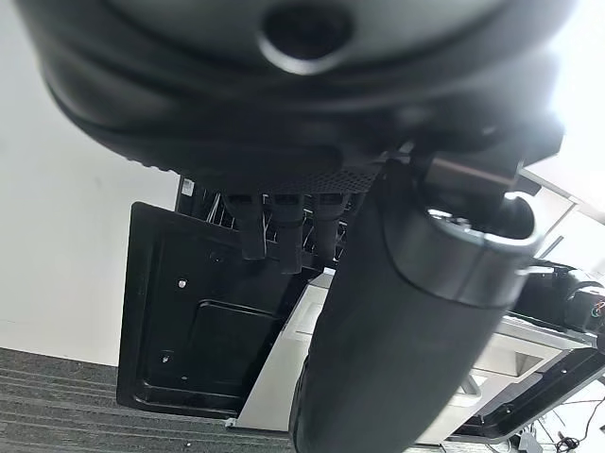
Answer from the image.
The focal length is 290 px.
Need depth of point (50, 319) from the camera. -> 561 mm
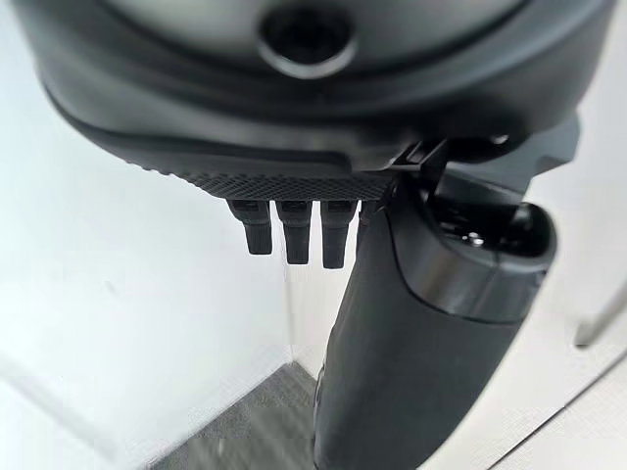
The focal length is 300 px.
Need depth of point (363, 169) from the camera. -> 66 mm
